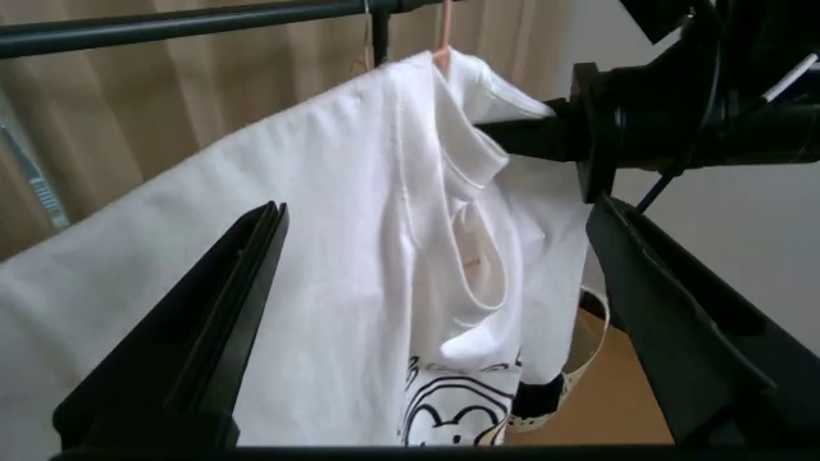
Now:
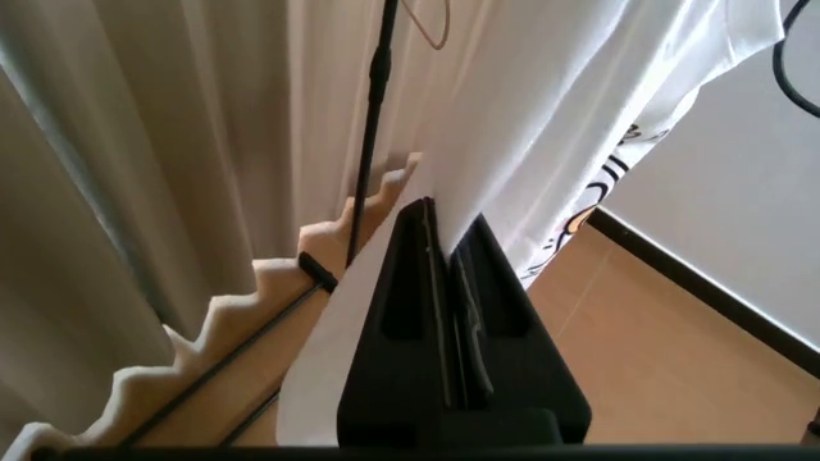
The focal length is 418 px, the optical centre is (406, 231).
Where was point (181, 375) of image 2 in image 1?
out of view
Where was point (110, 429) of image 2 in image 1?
out of view
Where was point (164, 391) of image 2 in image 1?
out of view
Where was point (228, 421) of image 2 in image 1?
out of view
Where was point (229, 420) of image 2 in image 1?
out of view
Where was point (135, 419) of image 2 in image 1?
out of view
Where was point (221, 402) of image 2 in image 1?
out of view
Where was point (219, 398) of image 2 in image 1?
out of view
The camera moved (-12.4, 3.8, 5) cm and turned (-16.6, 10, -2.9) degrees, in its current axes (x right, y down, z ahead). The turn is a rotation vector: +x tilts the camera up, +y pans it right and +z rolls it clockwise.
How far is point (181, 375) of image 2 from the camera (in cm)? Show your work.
Same point in image 1: out of view, so can't triangulate
Depth: about 106.5 cm
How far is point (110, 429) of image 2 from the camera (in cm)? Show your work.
Same point in image 1: out of view, so can't triangulate
Depth: about 96.3 cm
